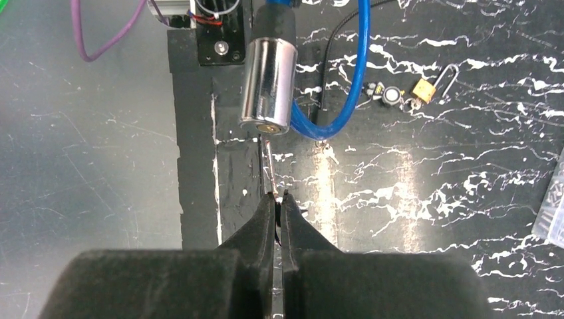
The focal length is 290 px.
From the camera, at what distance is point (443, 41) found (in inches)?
17.55

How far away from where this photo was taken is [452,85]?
0.445m

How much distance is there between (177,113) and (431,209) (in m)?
0.407

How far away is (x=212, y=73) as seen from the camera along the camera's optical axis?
422 mm

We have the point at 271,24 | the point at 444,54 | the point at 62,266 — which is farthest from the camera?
the point at 444,54

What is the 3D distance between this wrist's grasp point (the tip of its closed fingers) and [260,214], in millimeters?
40

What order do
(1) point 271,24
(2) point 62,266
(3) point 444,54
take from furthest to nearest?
(3) point 444,54, (2) point 62,266, (1) point 271,24

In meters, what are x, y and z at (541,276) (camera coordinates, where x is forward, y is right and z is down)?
(0.448, 0.406, 0.179)

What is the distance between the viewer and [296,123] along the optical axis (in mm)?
194

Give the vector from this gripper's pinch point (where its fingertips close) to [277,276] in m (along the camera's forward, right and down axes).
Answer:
(-0.062, 0.000, 0.015)

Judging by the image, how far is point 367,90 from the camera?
0.430 meters

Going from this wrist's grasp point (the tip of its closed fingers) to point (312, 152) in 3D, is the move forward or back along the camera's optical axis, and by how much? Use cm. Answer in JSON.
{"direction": "forward", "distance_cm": 28.0}

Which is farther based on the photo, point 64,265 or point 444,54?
point 444,54

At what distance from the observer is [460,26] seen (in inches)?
17.65

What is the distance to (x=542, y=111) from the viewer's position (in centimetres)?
45.4

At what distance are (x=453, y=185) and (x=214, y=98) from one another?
1.269 ft

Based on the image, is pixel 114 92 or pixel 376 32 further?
pixel 376 32

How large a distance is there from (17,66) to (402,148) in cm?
56.9

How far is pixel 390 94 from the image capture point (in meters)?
0.422

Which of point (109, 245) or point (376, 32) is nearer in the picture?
point (109, 245)

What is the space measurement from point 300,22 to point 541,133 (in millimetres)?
418

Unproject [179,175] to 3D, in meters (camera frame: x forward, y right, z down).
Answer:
(0.415, -0.149, 0.018)

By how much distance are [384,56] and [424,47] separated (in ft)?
0.221

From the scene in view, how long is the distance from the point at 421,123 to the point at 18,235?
0.606 m

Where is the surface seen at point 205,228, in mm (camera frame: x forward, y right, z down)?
(416, -111, 96)

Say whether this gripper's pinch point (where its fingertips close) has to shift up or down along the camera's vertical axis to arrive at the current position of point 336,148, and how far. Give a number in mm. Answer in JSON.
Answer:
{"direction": "up", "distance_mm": 40}

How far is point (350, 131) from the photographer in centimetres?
43.3
